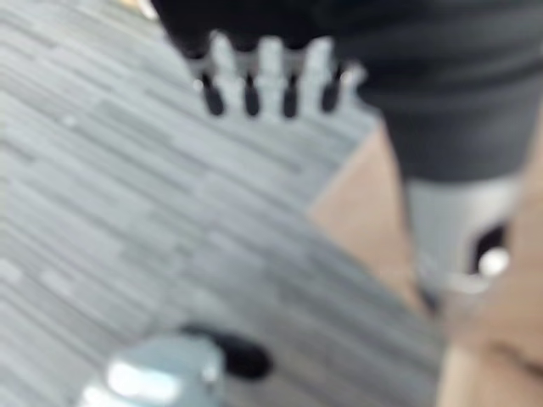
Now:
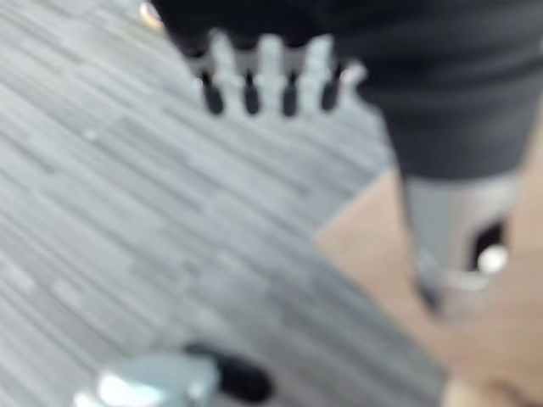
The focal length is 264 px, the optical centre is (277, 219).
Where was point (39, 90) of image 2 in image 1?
[13, 77]
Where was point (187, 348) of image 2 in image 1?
[183, 330]
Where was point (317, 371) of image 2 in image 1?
[316, 344]
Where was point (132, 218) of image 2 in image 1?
[119, 203]
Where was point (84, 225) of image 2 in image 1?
[69, 213]
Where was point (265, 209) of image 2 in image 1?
[256, 187]
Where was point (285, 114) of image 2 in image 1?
on the gripper
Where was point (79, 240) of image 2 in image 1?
[65, 228]
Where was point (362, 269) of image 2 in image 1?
[357, 239]
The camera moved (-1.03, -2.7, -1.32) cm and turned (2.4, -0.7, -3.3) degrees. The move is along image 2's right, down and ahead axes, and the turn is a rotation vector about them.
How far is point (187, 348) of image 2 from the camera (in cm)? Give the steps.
Match in image 1: (183, 330)
Lens distortion: small
With the camera's turn undone = (183, 330) rotated by (-2.4, 0.7, 3.3) degrees = (178, 337)
Disparity in y = 337 − 348 = -11 px
Pixels from centre = 337 − 219 = 118 px
Depth = (focal length × move down − pixels from centre × move ahead) / disparity = (264 × (-2.7) − 118 × (-1.32)) / (-11) = (-712.8 − (-155.76)) / (-11) = -557.04 / (-11) = 50.6 cm
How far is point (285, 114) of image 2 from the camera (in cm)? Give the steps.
Match in image 1: it moves with the camera, so can't triangulate
Estimated depth ≈ 16.2 cm
